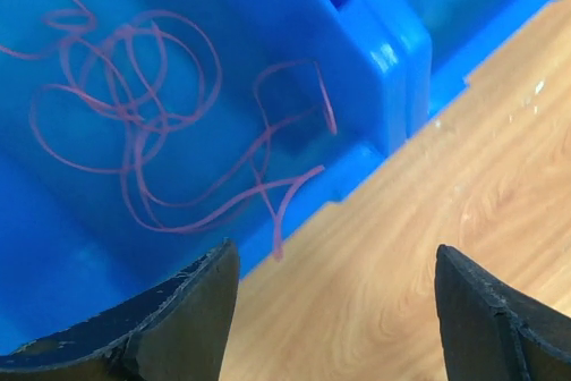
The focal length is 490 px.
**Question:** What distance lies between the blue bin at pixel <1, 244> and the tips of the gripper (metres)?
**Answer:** 0.118 meters.

